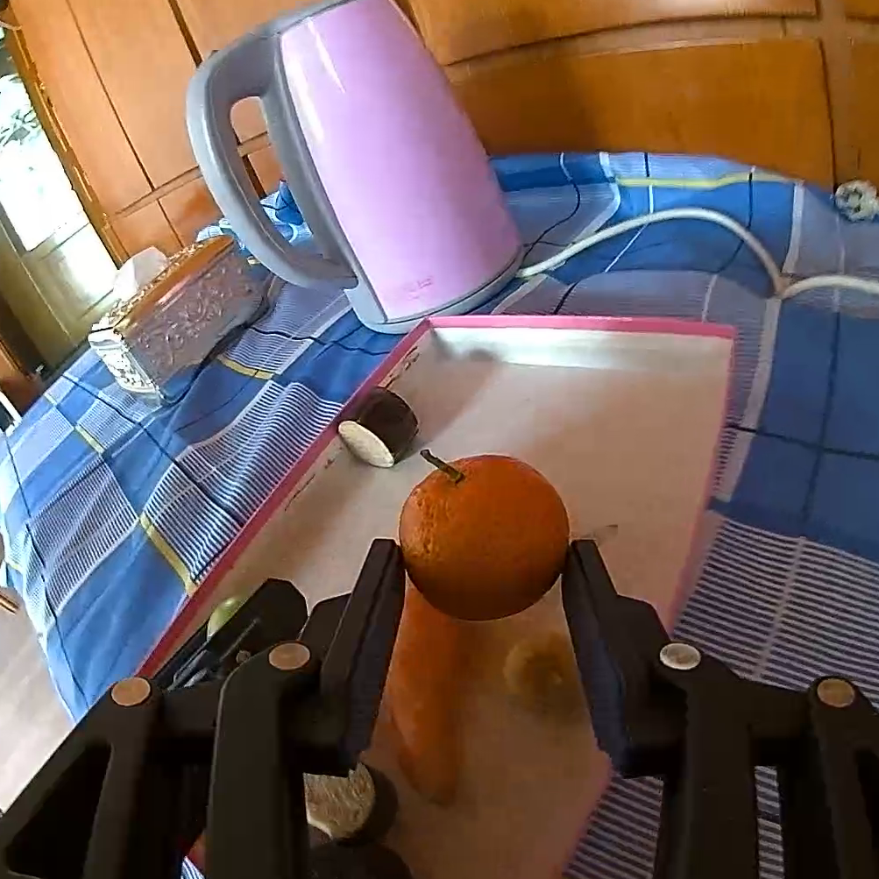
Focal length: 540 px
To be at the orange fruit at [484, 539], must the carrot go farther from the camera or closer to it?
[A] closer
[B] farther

A

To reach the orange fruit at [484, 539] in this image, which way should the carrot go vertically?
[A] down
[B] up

B

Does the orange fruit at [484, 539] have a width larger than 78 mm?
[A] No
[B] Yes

A

